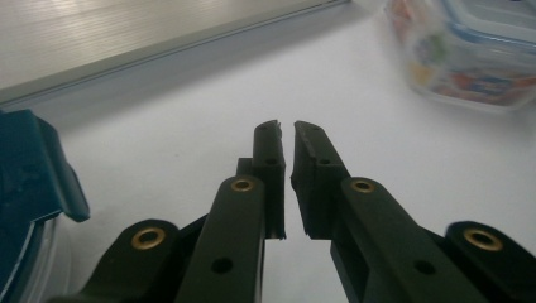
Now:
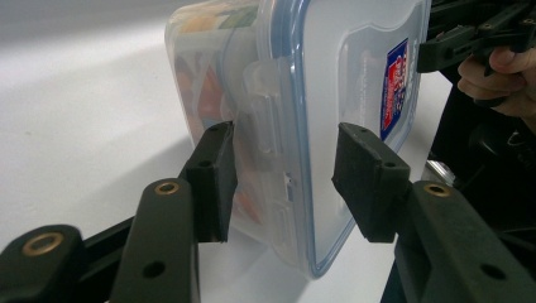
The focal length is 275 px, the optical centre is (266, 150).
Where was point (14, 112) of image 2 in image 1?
[168, 138]
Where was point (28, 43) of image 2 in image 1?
[175, 89]
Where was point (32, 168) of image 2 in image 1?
[180, 177]
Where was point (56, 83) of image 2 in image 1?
[192, 115]
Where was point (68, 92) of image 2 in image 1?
[200, 121]
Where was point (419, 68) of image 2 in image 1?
moved
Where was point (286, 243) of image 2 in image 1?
hidden
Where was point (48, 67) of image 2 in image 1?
[187, 104]
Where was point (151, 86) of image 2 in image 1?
[259, 110]
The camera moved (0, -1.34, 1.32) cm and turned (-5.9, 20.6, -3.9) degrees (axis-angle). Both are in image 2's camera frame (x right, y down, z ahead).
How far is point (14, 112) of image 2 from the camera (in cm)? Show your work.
Same point in image 1: (168, 138)
Lens distortion: small
Corrected for the turn = (168, 138) rotated by (5.9, -20.6, 3.9) degrees = (34, 91)
Shift in y = 91 - 112 = -21 px
Pixels from centre = 91 - 150 = -59 px
Depth = (focal length * move down - pixels from centre * move ahead) / shift = (275 * (-1.34) - (-59) * 1.32) / (-21) = (-368.5 - (-77.88)) / (-21) = -290.62 / (-21) = 13.8 cm
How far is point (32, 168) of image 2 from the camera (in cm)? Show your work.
Same point in image 1: (180, 177)
Lens distortion: small
Corrected for the turn = (180, 177) rotated by (5.9, -20.6, 3.9) degrees = (51, 140)
Shift in y = 140 - 168 = -28 px
Pixels from centre = 140 - 150 = -10 px
Depth = (focal length * move down - pixels from centre * move ahead) / shift = (275 * (-1.34) - (-10) * 1.32) / (-28) = (-368.5 - (-13.2)) / (-28) = -355.3 / (-28) = 12.7 cm
